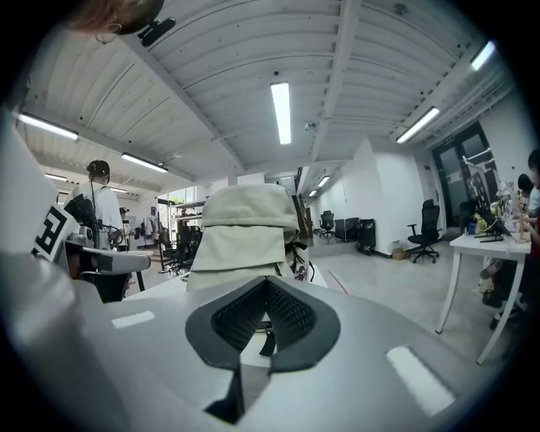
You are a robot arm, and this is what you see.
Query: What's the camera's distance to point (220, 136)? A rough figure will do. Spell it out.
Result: two hundred eight centimetres
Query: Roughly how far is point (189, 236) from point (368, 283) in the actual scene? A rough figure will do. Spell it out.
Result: three hundred seventy-one centimetres
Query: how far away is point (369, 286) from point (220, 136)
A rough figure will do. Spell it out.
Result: three hundred forty-eight centimetres
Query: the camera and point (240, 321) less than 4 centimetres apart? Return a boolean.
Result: false
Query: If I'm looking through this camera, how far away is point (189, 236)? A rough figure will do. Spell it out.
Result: two hundred seventy-eight centimetres
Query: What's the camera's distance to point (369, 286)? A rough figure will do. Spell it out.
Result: one hundred thirty-six centimetres
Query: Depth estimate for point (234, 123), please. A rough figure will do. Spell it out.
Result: two hundred centimetres
